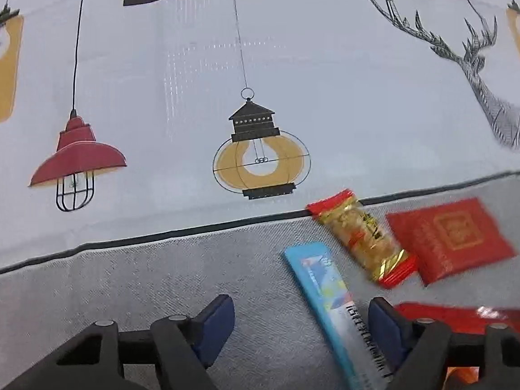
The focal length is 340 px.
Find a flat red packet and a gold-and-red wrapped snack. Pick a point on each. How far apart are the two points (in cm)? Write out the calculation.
Flat red packet: at (449, 239), depth ≈ 20.0 cm
Gold-and-red wrapped snack: at (362, 244), depth ≈ 19.0 cm
Difference across the image ≈ 5.9 cm
Depth difference = 20.0 - 19.0 = 1.0 cm
Total distance = √(difference across the image² + depth difference²) = √(5.9² + 1.0²) = 6.0 cm
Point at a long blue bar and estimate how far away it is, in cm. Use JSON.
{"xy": [330, 305], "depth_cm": 16.4}
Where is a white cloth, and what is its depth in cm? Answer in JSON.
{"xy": [312, 79], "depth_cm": 24.5}
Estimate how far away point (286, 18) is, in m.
0.243
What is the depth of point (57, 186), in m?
0.188
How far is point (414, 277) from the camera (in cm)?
18.5
